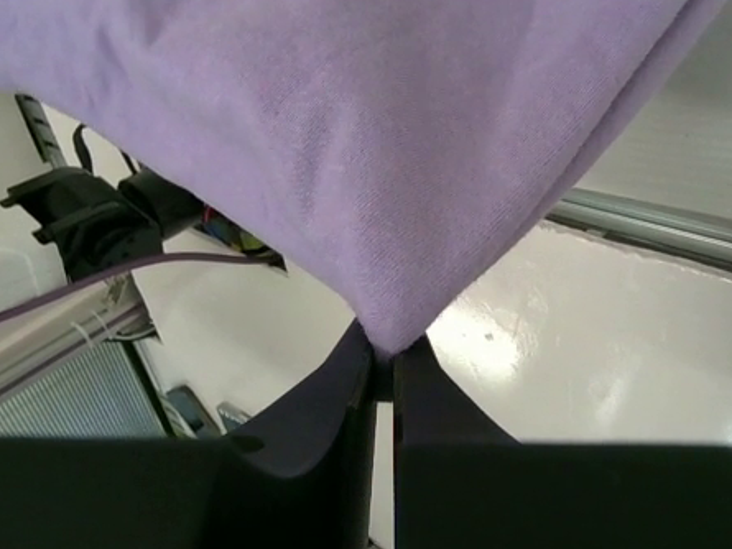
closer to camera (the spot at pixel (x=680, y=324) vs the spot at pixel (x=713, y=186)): spot at pixel (x=713, y=186)
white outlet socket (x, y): No white outlet socket visible
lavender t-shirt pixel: (x=385, y=74)
